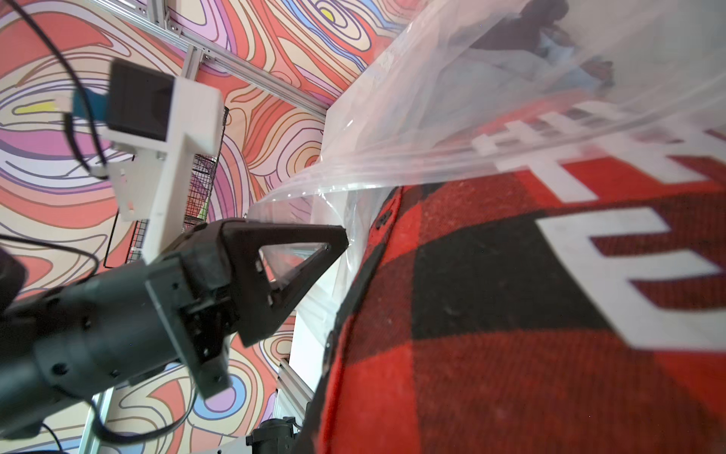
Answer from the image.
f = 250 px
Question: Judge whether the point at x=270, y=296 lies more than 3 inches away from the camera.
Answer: yes

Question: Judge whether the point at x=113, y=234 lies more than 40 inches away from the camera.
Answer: no

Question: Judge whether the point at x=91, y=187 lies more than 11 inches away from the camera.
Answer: yes

